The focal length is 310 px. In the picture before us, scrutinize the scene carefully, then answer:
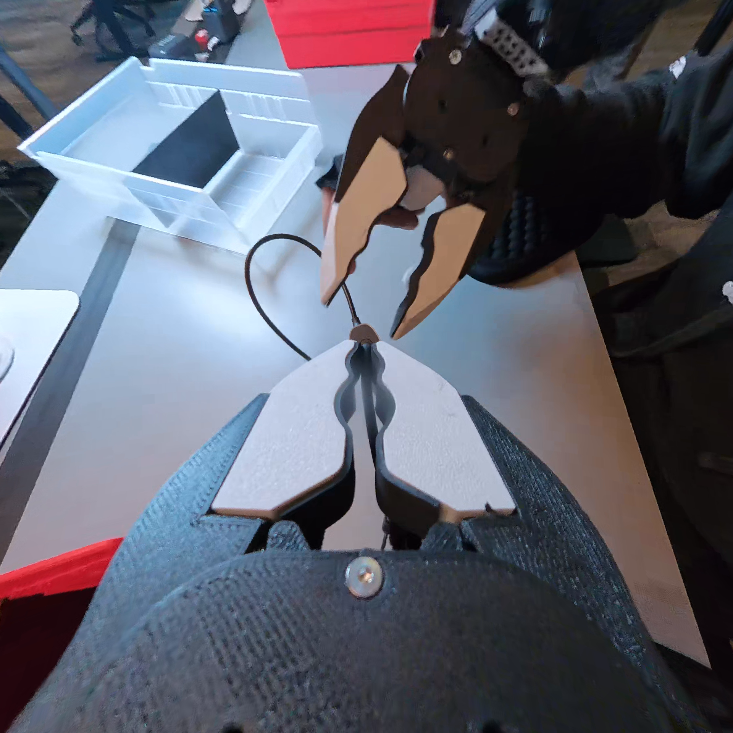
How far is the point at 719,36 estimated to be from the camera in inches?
17.95

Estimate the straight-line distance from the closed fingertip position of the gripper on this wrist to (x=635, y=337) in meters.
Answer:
0.297

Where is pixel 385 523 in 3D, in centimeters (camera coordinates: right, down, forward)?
(1.6, 13.0, 25.6)

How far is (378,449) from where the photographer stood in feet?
0.257

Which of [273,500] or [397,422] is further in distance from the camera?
[397,422]

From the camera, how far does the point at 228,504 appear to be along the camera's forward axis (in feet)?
0.211

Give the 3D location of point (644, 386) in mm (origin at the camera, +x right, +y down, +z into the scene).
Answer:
(245, 18, 271)

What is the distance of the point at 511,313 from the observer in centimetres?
32.5

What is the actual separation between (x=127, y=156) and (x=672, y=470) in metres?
0.763

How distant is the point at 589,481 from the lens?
253 mm

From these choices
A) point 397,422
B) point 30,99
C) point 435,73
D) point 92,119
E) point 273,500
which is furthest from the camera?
point 30,99

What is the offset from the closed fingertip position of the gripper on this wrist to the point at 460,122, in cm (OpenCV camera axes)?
(5.0, -12.0, 1.9)

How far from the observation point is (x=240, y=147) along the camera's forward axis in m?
0.486

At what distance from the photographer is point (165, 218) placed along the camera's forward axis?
39.1 centimetres

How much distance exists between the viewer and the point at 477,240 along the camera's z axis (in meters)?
0.189

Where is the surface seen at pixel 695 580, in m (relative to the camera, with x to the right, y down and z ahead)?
(0.246, 0.160, 0.230)

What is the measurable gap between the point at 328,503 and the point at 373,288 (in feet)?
1.022

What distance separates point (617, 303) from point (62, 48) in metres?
4.389

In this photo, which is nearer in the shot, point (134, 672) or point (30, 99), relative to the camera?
point (134, 672)

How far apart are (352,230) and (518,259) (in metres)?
0.235

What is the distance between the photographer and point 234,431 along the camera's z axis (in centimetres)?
8.2

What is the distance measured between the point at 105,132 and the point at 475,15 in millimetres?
536

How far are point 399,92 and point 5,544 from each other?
477 mm

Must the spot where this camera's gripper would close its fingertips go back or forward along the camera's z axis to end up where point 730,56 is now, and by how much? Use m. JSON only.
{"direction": "forward", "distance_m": 0.106}

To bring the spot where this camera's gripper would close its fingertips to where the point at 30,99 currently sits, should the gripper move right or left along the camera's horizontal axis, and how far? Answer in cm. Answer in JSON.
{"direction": "left", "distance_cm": 56.5}

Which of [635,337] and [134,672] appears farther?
[635,337]

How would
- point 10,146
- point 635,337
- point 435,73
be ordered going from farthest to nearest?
point 10,146 → point 635,337 → point 435,73
